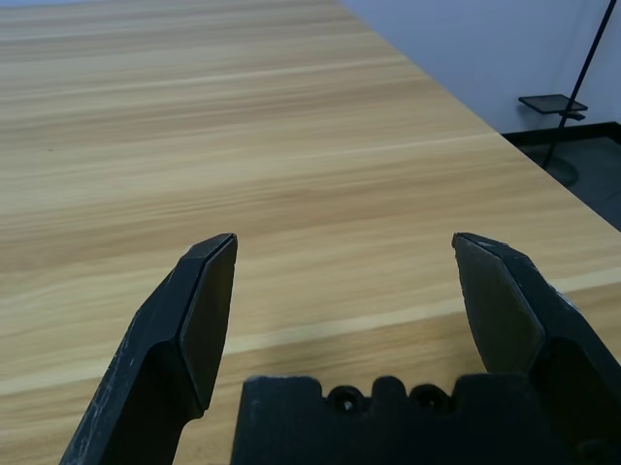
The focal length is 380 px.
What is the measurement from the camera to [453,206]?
246 millimetres

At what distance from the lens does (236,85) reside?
0.435 meters

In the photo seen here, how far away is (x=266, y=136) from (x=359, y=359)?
0.226 meters

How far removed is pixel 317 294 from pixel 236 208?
0.090 meters

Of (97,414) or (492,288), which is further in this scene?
(492,288)

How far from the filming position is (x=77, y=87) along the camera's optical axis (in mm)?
445

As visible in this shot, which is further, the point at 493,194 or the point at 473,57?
the point at 473,57

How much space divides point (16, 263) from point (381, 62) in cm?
44.2

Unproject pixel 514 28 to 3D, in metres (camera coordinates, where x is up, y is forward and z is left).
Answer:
(0.686, 1.276, -0.701)

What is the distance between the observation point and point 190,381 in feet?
0.279

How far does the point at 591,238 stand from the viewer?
0.718ft

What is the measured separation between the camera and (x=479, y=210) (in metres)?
0.242

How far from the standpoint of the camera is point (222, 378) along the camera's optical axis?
0.162 metres

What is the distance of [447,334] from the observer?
6.82 inches

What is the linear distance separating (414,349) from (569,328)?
0.098 meters

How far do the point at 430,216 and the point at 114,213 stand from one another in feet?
0.669

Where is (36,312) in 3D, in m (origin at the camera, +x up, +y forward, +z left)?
(-0.040, 0.188, 0.134)

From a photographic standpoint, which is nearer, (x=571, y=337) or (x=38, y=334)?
(x=571, y=337)

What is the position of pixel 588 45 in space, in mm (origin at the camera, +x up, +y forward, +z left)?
(669, 1356, -1007)

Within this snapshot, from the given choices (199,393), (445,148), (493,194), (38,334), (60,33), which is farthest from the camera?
(60,33)

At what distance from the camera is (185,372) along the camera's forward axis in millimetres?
83

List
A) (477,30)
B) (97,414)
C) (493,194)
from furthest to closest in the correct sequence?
(477,30), (493,194), (97,414)

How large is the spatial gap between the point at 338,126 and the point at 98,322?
0.248 meters
